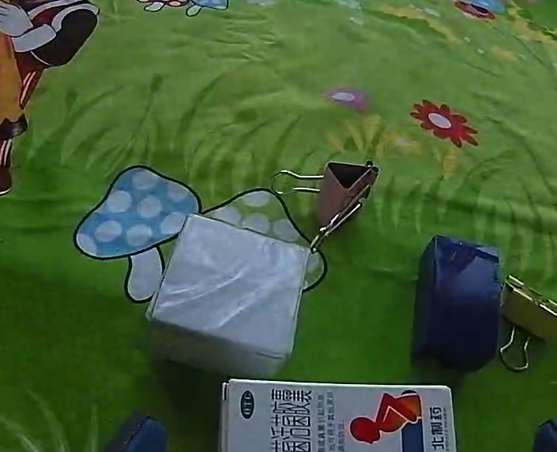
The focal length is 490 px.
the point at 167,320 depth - 13.9 cm
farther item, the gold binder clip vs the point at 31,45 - the point at 31,45
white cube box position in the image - 229,304
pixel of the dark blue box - 456,302
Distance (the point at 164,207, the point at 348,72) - 13.8 cm
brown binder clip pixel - 344,196
